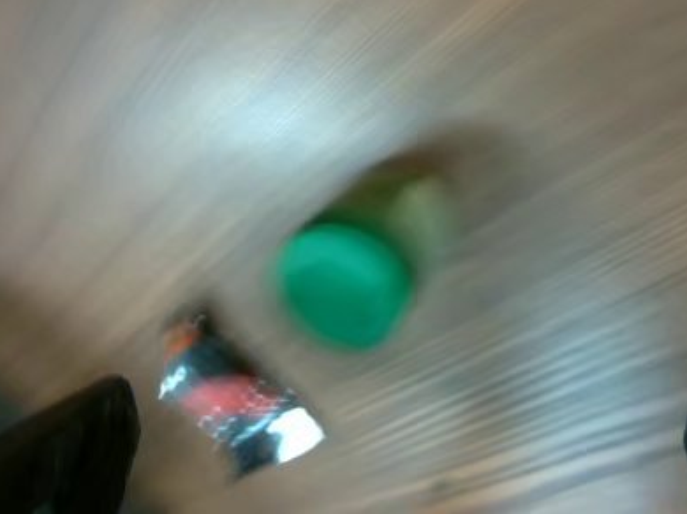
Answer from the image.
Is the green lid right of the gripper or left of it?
left

